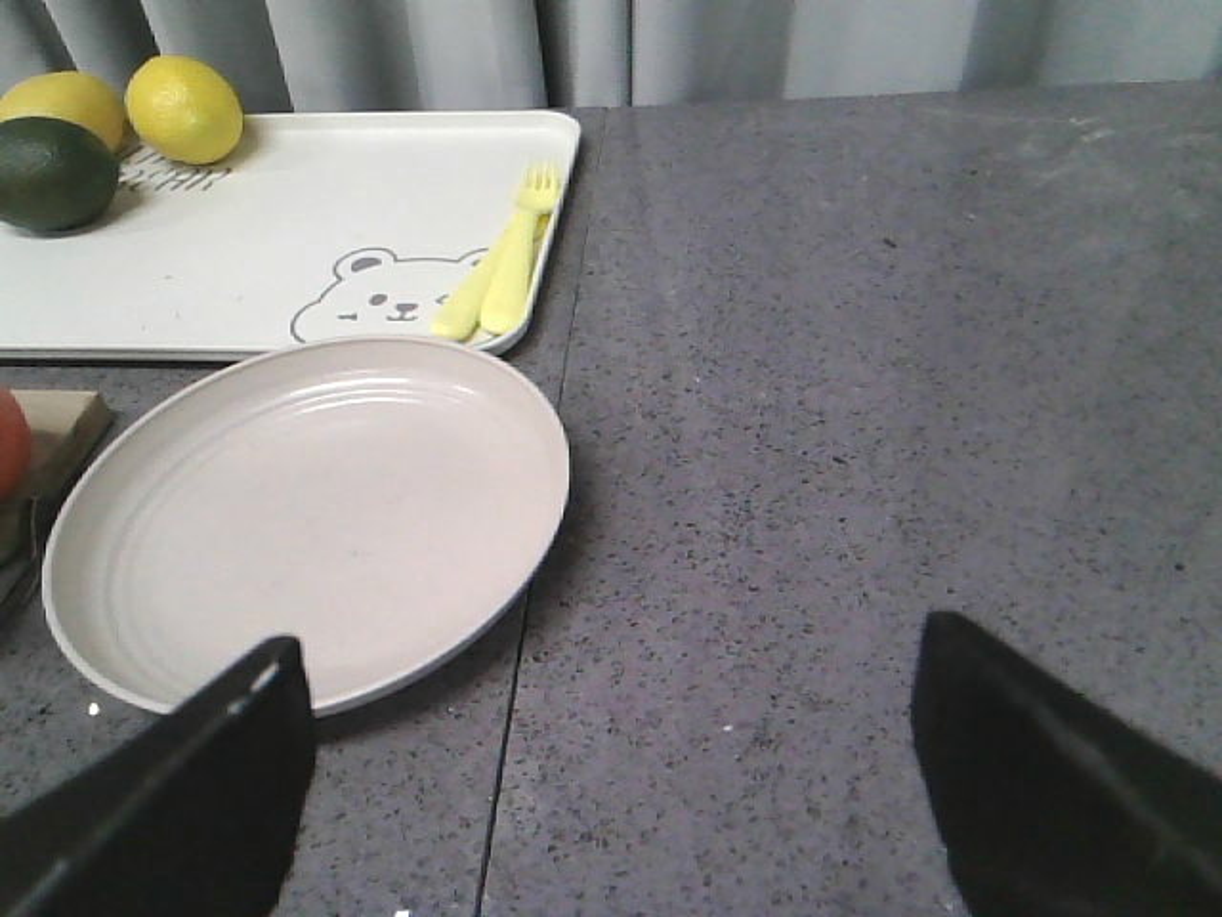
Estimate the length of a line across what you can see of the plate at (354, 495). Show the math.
True size: about 19.5 cm
Edges: (56, 526), (556, 526)
Size in pixels = 556 - 56 = 500 px
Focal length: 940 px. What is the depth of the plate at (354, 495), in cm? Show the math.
Distance = focal length * true size / size in pixels = 940 * 19.5 / 500 = 36.7 cm
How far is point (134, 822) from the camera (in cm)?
7.5
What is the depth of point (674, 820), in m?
0.286
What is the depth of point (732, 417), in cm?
42.1
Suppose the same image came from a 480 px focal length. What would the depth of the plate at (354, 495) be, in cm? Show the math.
Distance = focal length * true size / size in pixels = 480 * 19.5 / 500 = 18.7 cm
